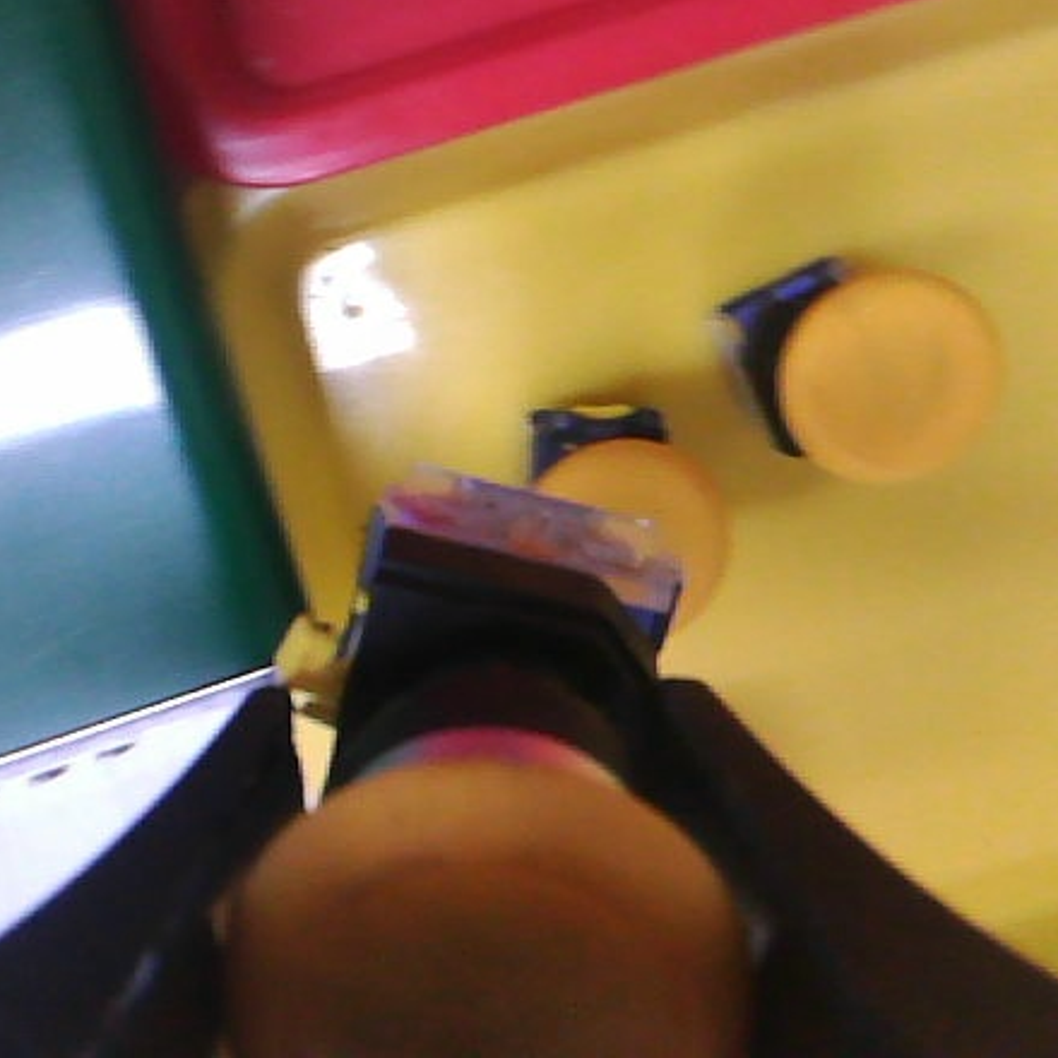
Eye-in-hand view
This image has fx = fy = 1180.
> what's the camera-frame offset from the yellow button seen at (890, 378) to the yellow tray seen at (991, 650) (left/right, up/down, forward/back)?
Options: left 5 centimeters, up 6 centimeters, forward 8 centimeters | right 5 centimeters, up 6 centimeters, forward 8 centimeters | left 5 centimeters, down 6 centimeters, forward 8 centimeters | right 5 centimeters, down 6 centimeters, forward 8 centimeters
right 5 centimeters, down 6 centimeters, forward 8 centimeters
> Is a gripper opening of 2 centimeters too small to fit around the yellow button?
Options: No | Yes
Yes
